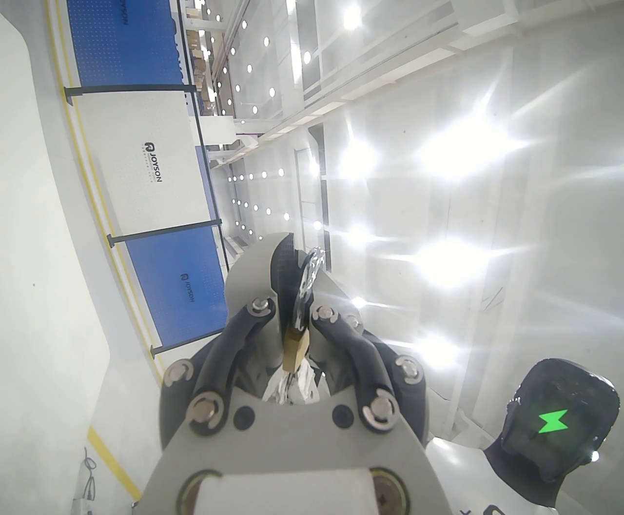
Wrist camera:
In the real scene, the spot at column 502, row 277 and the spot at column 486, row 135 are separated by 9 ft, point to point.
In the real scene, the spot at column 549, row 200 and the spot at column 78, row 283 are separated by 19 ft, point to point.
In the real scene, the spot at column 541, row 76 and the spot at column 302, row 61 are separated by 19 ft, point to point.
